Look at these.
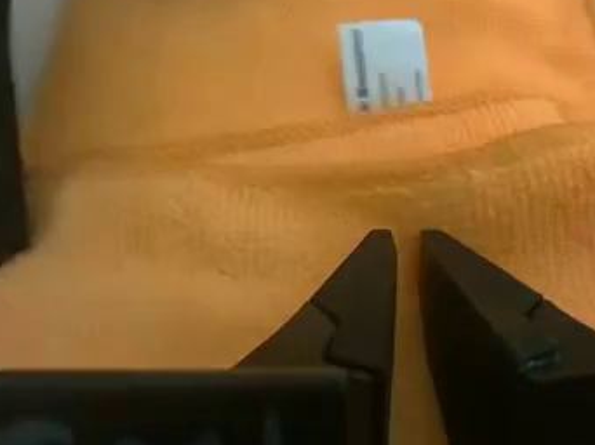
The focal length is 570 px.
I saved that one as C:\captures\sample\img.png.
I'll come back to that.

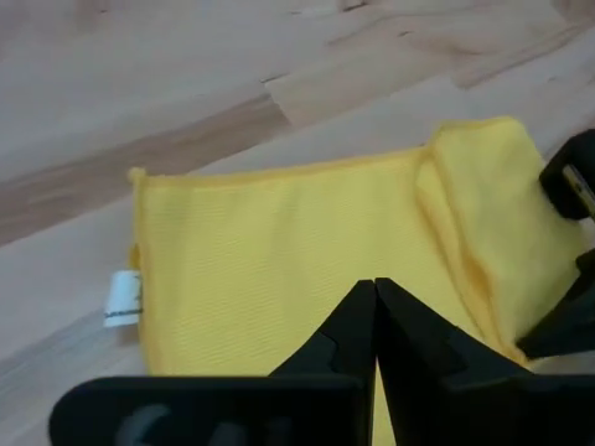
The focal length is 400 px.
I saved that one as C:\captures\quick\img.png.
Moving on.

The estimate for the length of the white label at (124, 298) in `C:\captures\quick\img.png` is 1.0 inches.
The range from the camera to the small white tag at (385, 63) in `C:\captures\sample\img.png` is 5.2 inches.
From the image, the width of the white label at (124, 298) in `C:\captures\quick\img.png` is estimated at 0.5 inches.
